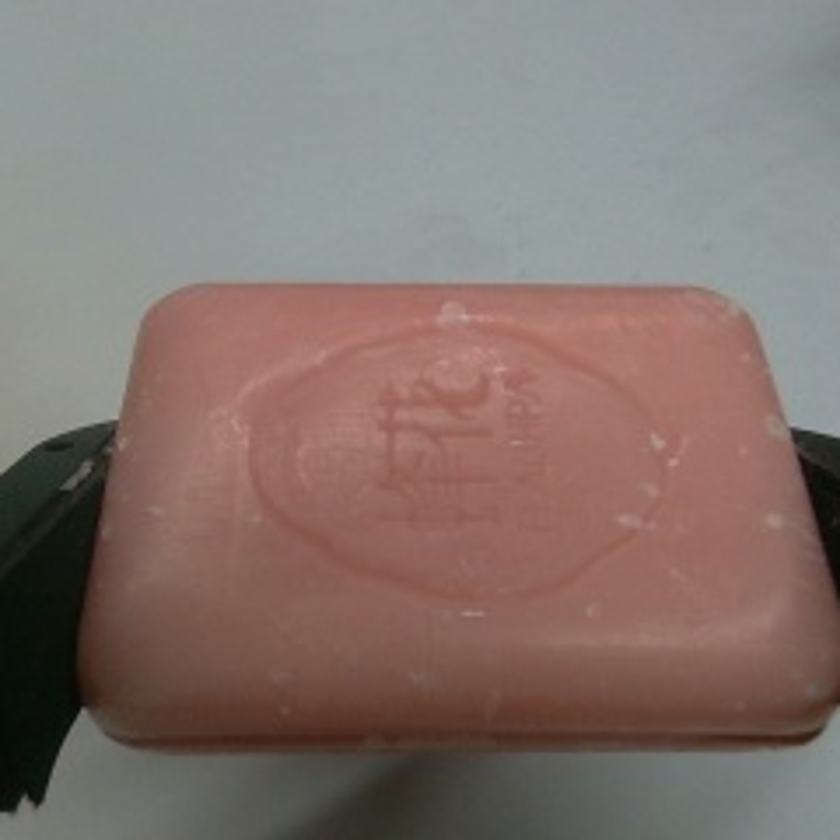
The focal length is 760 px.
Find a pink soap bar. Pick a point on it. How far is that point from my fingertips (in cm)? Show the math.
Where the fingertips would meet: at (440, 463), depth ~ 11.2 cm
Pink soap bar: at (460, 540), depth ~ 7.4 cm
Ahead = object depth - fingertip depth = 7.4 - 11.2 = -3.8 cm
Right of the fingertips ~ -0.2 cm
Down from the fingertips ~ 0.5 cm
Straight-line distance = sqrt(ahead**2 + right**2 + down**2) = sqrt((-3.8)**2 + (-0.2)**2 + 0.5**2) = 3.8 cm
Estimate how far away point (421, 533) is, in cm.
7.4
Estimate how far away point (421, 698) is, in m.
0.068
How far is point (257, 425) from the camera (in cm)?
8.0
